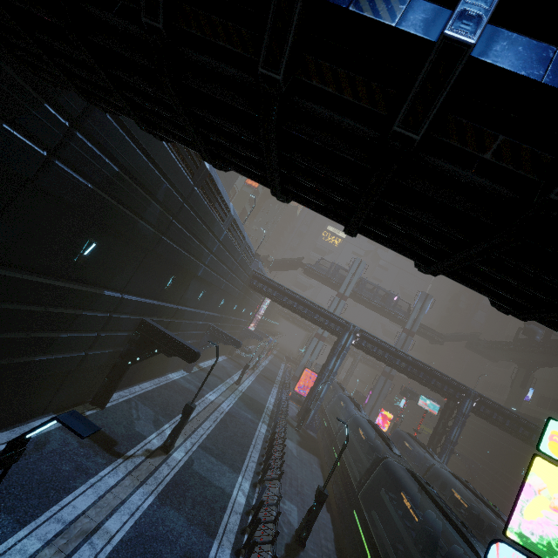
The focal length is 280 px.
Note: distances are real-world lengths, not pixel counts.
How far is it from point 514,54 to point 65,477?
1474cm

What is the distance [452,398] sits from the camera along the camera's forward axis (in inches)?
1151

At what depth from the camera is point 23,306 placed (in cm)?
838

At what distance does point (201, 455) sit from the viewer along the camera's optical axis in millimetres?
15195

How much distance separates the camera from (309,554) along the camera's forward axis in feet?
41.1

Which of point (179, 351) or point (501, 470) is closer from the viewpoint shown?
point (179, 351)

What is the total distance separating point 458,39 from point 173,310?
1826cm

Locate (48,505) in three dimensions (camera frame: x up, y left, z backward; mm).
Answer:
(-6956, 7090, -8578)

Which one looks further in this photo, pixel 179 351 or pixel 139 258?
pixel 179 351

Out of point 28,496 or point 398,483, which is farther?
point 398,483

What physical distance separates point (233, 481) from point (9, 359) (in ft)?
38.0

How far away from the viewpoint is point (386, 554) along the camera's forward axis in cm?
1195

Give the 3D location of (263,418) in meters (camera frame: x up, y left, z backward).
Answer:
(-12.83, 1.41, -25.73)

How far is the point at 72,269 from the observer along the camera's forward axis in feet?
31.2

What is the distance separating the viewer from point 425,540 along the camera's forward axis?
34.0 ft

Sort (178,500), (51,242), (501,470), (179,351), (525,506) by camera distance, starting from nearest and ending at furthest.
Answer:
(525,506) → (51,242) → (178,500) → (179,351) → (501,470)

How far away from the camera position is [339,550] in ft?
45.6

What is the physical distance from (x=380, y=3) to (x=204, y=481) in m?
16.9

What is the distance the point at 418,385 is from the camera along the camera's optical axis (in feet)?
218

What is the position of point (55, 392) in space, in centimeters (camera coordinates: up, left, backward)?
(-486, 956, -1192)

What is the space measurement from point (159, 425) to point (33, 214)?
1296 centimetres

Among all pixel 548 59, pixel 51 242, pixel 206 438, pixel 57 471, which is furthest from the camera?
pixel 206 438

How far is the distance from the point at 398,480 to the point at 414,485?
1.60m
